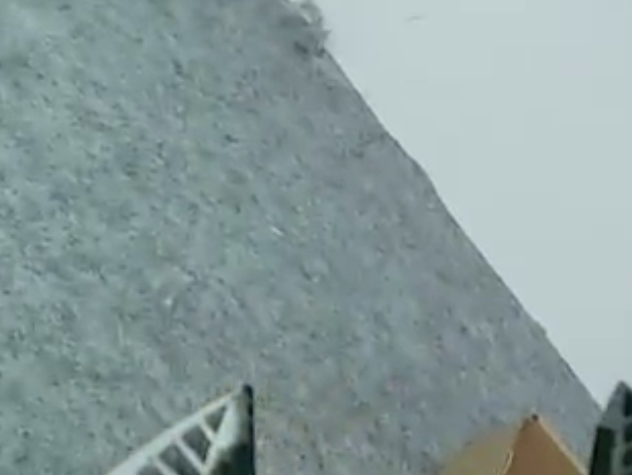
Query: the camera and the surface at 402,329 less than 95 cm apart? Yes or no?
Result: yes
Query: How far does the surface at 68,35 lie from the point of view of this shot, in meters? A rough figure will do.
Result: 0.36 m
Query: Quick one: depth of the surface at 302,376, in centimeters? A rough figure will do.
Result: 34 cm
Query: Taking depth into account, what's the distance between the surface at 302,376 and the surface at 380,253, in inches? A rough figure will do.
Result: 4 in
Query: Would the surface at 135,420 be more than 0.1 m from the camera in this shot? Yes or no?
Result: yes
